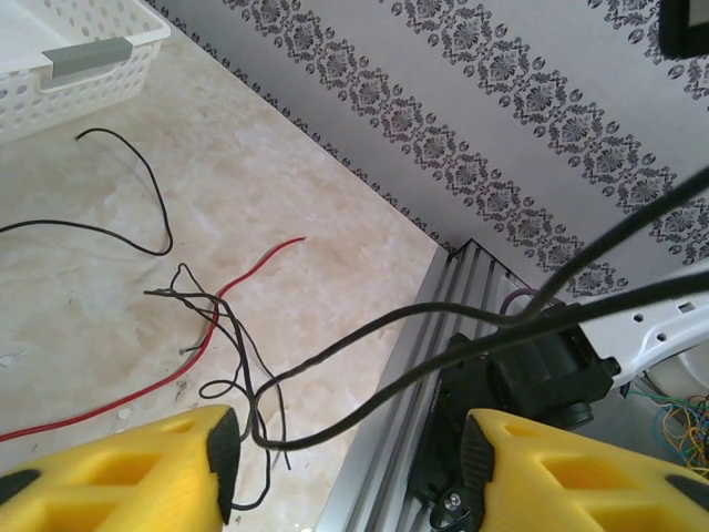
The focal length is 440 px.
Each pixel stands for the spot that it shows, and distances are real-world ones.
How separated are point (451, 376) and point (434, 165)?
1.056 feet

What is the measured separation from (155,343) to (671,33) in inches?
12.36

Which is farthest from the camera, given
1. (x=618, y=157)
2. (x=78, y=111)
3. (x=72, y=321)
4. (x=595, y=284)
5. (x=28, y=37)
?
(x=595, y=284)

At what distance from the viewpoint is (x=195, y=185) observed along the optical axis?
16.55 inches

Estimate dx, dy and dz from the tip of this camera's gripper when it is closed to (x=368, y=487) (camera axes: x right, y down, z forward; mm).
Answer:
(15, 129, 232)

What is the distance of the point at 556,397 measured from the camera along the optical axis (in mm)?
305

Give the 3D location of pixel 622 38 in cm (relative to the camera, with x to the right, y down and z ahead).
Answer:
(30.2, -25.4, 47.4)

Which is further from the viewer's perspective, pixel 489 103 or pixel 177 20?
pixel 177 20

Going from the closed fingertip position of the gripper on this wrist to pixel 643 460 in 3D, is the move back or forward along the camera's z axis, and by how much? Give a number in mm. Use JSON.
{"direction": "back", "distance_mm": 25}

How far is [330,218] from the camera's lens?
0.51 m

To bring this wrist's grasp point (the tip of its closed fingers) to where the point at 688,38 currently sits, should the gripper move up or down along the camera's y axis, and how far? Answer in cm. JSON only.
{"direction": "up", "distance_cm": 7.5}

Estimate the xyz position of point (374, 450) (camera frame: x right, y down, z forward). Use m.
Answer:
(0.023, 0.146, 0.351)

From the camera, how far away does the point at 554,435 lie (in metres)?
0.08

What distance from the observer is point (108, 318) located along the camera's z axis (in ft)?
0.98

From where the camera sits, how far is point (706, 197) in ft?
1.69

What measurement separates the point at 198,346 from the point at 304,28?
0.48 metres

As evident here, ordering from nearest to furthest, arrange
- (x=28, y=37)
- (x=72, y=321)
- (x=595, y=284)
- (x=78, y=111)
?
(x=72, y=321)
(x=78, y=111)
(x=28, y=37)
(x=595, y=284)

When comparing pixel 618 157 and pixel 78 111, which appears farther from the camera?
pixel 618 157

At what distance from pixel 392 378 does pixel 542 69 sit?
1.334 feet

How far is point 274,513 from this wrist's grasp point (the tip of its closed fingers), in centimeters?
22.8

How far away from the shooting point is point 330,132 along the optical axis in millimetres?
658

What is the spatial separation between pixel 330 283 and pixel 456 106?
1.020 feet

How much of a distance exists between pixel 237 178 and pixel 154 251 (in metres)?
0.14

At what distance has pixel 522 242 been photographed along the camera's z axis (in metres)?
0.64

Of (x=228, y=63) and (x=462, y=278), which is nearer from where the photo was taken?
(x=462, y=278)

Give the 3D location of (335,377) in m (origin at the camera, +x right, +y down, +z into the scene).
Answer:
(-0.010, 0.092, 0.372)

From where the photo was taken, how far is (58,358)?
267mm
